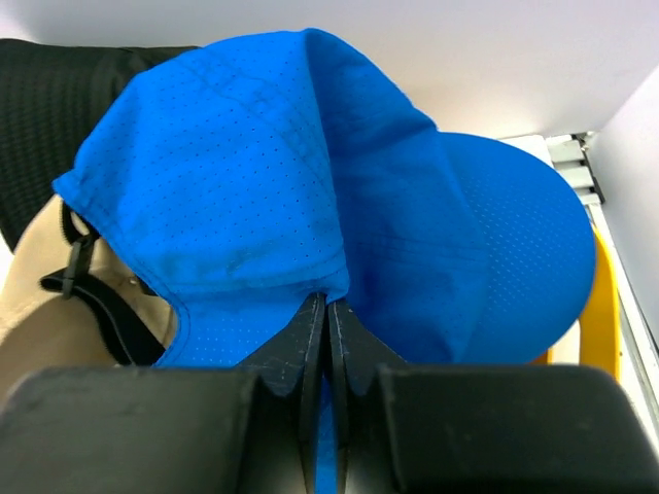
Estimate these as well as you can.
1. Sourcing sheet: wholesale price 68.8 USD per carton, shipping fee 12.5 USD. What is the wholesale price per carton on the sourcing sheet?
The wholesale price is 68.8 USD per carton.
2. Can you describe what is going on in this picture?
A dark gripper is pinching a blue fabric cap in front of pale walls. Behind it on the left are beige fabric with a black strap and some black mesh material. Something yellow shows on the right.
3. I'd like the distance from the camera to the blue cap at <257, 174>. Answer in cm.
13.3
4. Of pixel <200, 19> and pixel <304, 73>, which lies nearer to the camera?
pixel <304, 73>
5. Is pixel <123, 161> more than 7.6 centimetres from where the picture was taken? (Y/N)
Y
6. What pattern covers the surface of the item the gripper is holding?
Rows of tiny holes
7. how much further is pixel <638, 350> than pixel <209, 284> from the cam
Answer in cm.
19.6
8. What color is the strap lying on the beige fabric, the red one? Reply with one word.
Black
